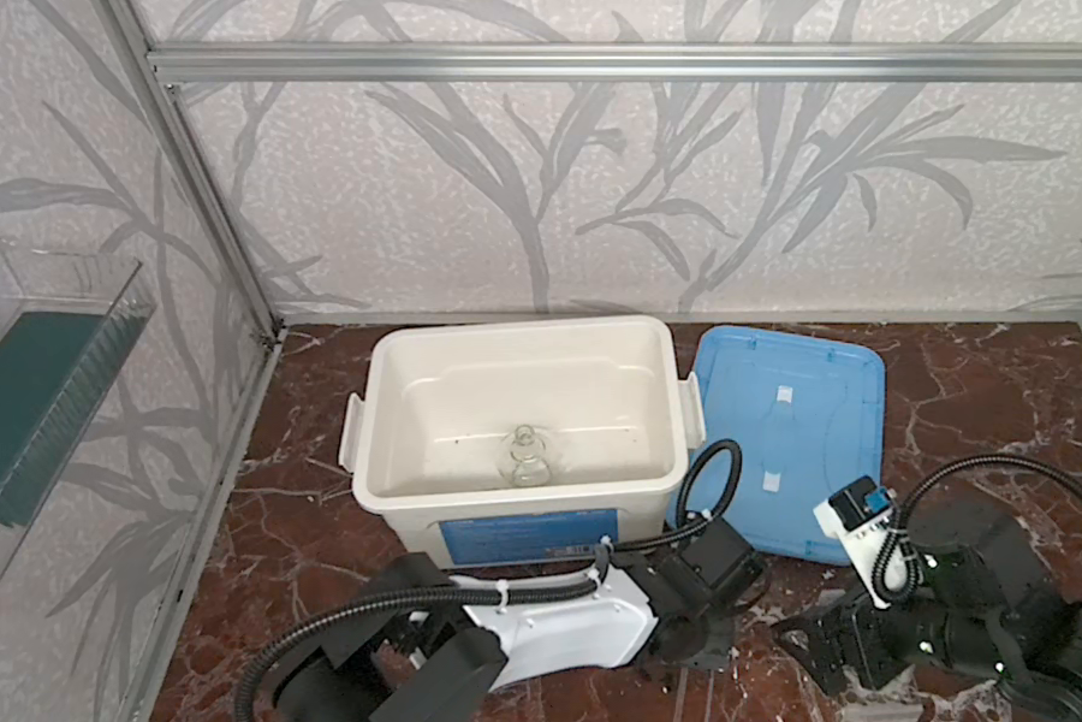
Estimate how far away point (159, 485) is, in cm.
102.5
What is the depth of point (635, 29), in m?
0.960
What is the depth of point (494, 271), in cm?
122.1
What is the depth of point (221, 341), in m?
1.181
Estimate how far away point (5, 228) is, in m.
0.786
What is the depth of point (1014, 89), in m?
1.027
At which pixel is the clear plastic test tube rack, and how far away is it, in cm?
(883, 706), 86.4 cm
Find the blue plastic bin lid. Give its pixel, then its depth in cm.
(713, 487), 105.1 cm
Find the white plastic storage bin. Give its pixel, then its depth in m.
(471, 442), 1.098 m
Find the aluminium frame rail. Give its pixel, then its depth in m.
(168, 64), 0.955 m
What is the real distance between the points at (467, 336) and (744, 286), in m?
0.427
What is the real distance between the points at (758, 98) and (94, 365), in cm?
72.9
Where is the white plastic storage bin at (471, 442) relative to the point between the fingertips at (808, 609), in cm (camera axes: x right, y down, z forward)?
-35.6, -12.5, 34.2
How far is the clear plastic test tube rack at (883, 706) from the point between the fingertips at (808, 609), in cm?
18.7
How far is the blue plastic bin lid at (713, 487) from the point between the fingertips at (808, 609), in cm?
31.0
